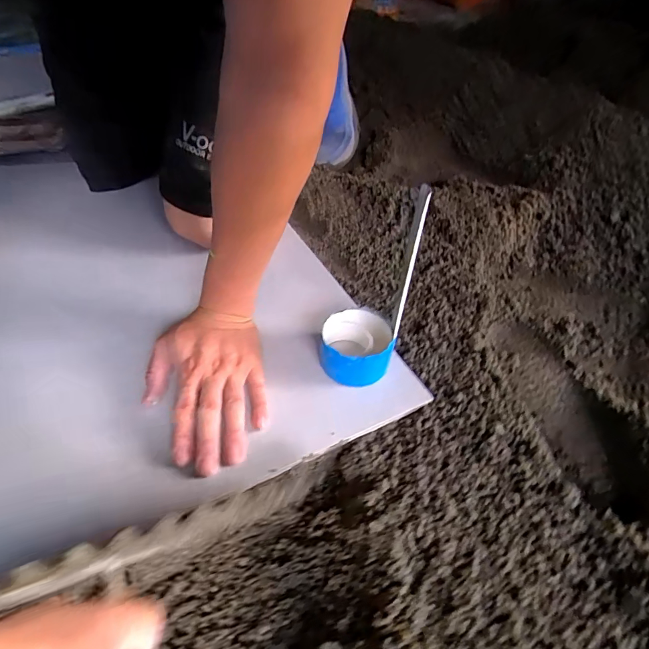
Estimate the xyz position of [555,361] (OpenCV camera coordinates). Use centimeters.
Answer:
(28.3, 4.6, 51.4)

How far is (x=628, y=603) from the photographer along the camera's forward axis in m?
0.31

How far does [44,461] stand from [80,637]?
0.678ft

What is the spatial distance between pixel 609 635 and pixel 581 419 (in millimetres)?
219

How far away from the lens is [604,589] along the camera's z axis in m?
0.32

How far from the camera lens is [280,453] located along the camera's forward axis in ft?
1.24

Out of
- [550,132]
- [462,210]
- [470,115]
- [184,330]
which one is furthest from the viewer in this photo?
[470,115]

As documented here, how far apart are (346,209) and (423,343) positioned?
11.80 inches

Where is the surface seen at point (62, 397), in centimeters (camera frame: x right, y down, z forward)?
(-25.9, 7.2, 41.5)

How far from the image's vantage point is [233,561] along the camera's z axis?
14.10 inches

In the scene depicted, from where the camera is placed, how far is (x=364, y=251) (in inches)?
23.52

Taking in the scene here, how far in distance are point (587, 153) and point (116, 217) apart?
804mm

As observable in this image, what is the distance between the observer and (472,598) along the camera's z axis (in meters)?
0.30

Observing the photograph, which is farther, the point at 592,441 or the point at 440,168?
the point at 440,168

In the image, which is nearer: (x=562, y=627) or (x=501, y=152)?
(x=562, y=627)

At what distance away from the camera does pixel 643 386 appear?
20.09 inches

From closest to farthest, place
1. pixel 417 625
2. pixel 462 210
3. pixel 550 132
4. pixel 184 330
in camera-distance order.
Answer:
1. pixel 417 625
2. pixel 184 330
3. pixel 462 210
4. pixel 550 132

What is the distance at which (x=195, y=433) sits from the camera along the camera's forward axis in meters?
0.37

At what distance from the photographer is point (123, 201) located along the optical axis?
685 millimetres

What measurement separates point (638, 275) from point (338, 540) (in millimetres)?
556

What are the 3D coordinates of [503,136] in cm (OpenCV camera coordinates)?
(36.6, -38.4, 85.9)

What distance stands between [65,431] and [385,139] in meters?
0.78

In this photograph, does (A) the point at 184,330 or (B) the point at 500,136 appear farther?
(B) the point at 500,136
